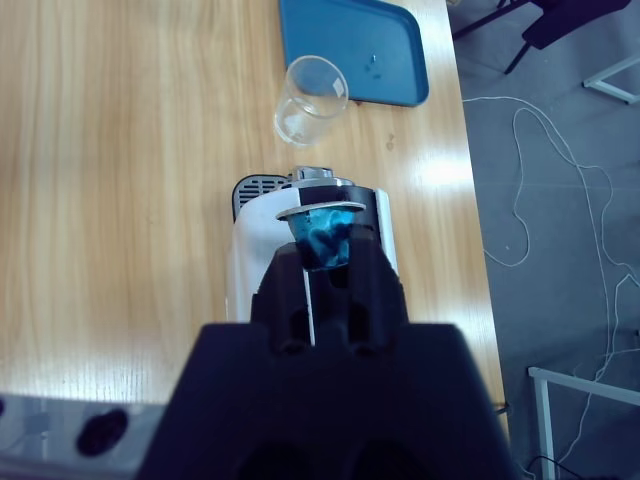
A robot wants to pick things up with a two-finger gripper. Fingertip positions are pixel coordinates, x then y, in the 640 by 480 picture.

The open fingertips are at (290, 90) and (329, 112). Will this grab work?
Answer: No

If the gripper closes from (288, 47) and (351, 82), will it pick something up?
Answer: No

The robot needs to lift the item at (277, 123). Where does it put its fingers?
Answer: [[278, 73], [343, 120]]

